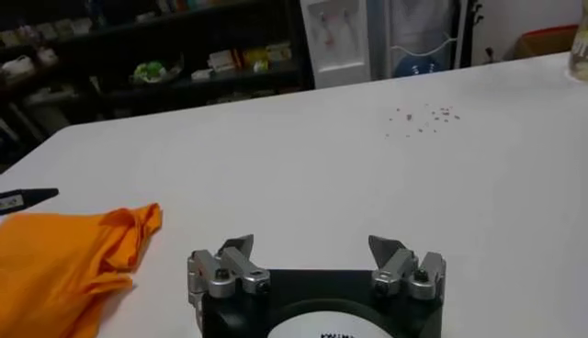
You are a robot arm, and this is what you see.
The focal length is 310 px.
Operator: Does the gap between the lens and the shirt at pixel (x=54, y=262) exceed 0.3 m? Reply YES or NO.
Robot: YES
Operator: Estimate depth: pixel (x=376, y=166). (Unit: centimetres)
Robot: 42.3 cm
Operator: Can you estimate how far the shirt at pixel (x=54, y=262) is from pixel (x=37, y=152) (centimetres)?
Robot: 49.6 cm
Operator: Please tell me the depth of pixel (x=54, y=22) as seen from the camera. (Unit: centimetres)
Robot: 195.6 cm
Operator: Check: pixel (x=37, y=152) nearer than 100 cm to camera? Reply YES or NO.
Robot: YES
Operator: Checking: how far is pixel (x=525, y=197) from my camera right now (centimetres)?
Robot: 33.0 cm
